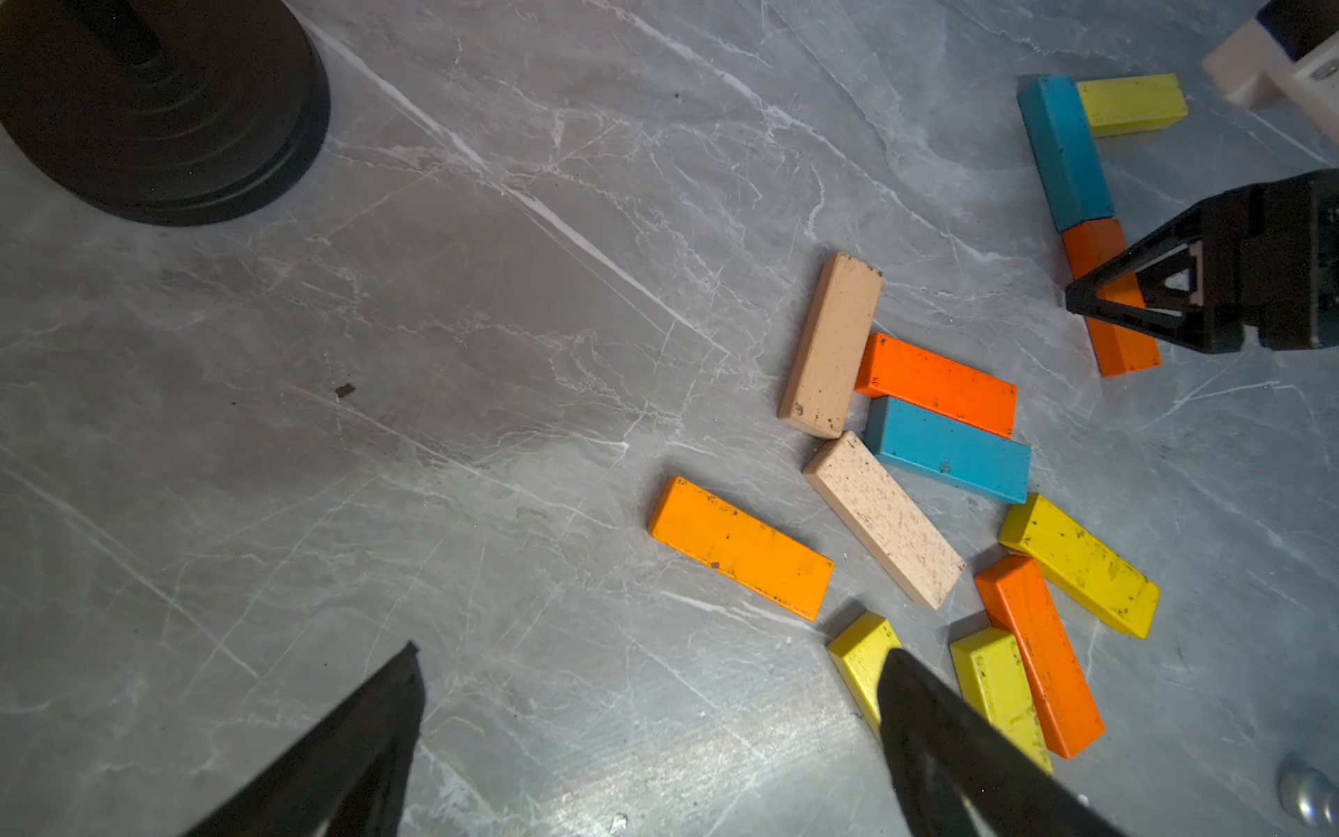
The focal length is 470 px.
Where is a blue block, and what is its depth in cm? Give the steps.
Position in the image: (913, 440)
Edge pixels: (868, 423), (1028, 476)
Size in the image = √((1028 - 868)² + (476 - 423)²) = 169 px
True size ≈ 9.2 cm
Depth = focal length · true size / size in the image = 470 · 9.2 / 169 = 25.6 cm
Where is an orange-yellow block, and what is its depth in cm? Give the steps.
Position in the image: (699, 524)
Edge pixels: (659, 503), (825, 592)
Size in the image = √((825 - 659)² + (592 - 503)²) = 188 px
True size ≈ 8.7 cm
Depth = focal length · true size / size in the image = 470 · 8.7 / 188 = 21.7 cm
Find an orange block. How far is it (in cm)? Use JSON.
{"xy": [1011, 585], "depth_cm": 23.9}
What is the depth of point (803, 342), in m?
0.241
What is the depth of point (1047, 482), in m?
0.269
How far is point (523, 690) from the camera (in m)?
0.199
